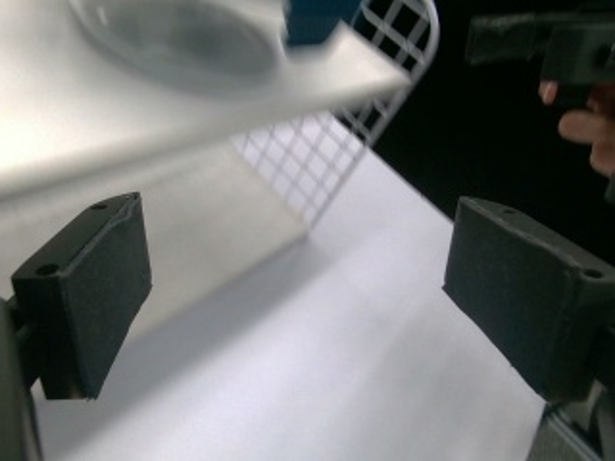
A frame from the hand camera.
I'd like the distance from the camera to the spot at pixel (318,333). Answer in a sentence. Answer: I'd say 39.3 cm.
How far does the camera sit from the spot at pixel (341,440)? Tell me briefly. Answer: Close to 33.7 cm.
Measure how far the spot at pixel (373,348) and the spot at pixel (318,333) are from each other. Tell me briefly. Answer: Around 6.1 cm.
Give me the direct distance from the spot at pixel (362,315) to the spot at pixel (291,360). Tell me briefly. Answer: ~10.1 cm
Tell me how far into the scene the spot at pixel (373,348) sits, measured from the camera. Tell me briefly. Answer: 41.2 cm from the camera.
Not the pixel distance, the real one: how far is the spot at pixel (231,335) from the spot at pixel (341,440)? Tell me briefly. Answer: Estimated: 12.2 cm.
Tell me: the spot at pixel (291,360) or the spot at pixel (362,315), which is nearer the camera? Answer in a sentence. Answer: The nearer one is the spot at pixel (291,360).
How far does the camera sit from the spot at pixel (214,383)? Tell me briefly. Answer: About 31.9 cm.
